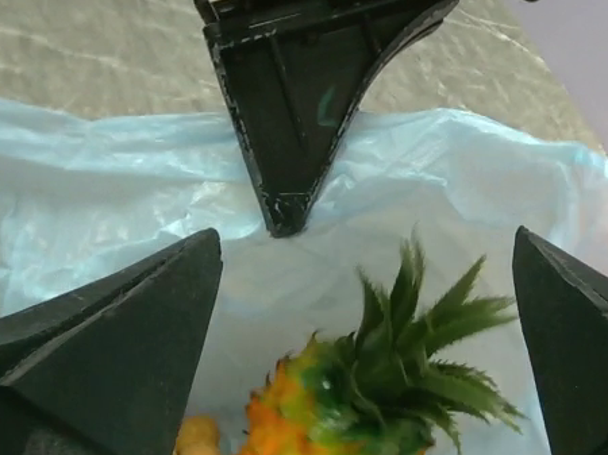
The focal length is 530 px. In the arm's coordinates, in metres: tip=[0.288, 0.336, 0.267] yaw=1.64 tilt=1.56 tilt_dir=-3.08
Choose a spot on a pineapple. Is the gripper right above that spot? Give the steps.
Pineapple: at (345, 451)
Going straight down, the gripper lands at: (277, 404)
Error right in the picture ≈ 0.032 m
Error up in the picture ≈ -0.024 m
Picture right, in the arm's axes = (cos(yaw), sin(yaw)) = (cos(1.64), sin(1.64)) = (-0.069, 0.998)
Picture up, in the arm's axes = (-sin(yaw), cos(yaw)) = (-0.998, -0.069)
Move = error right * picture right + error up * picture up = 0.032 * (-0.069, 0.998) + (-0.024) * (-0.998, -0.069) = (0.022, 0.034) m
New position = tip + move = (0.288, 0.336) + (0.022, 0.034) = (0.310, 0.370) m
Distance to move = sqrt(0.022^2 + 0.034^2) = 0.040 m
Lined up (within 0.02 m)? 0.040 >= 0.02, so no
